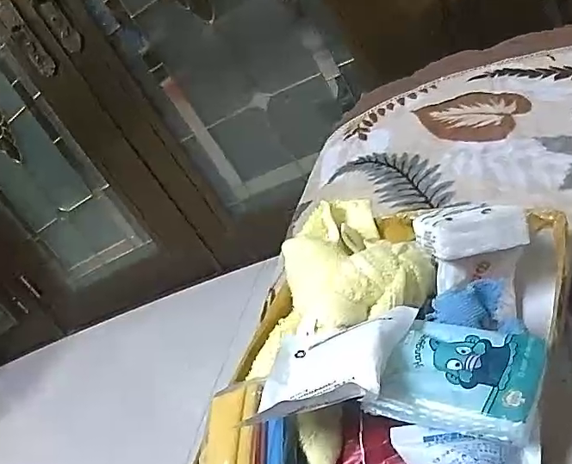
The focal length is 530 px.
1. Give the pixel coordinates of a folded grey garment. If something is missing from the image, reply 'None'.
None
2. Where in the image do you see a yellow towel, and how far from the camera (in metres)? If something is missing from the image, reply 'None'.
<350, 278>, 0.3 m
